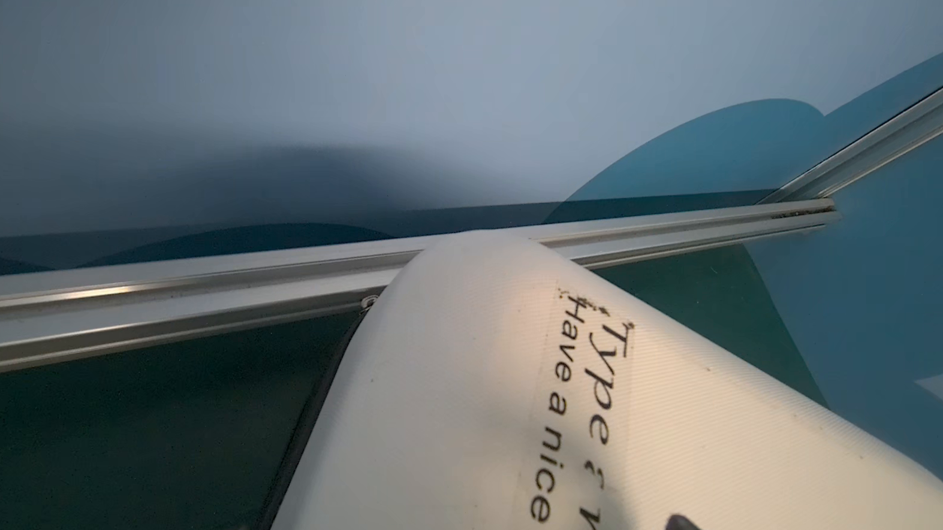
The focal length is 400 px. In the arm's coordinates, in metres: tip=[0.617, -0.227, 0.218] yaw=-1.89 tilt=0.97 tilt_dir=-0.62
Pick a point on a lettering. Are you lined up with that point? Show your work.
Lettering: at (542, 451)
Spot straight below the gripper: (453, 524)
Offset right in the image ≈ 0.022 m
Offset up in the image ≈ 0.014 m
Image right, in the arm's axes = (cos(yaw), sin(yaw)) = (cos(-1.89), sin(-1.89)) = (-0.314, -0.949)
Image up, in the arm's axes = (-sin(yaw), cos(yaw)) = (0.949, -0.314)
Move = offset right × image right + offset up × image up = 0.022 × (-0.314, -0.949) + 0.014 × (0.949, -0.314) = (0.006, -0.025) m
Target = tip + move = (0.617, -0.227) + (0.006, -0.025) = (0.623, -0.252) m
Distance to move = √(0.006² + (-0.025)²) = 0.026 m
Lined up (within 0.02 m)? 0.026 ≥ 0.02, so no
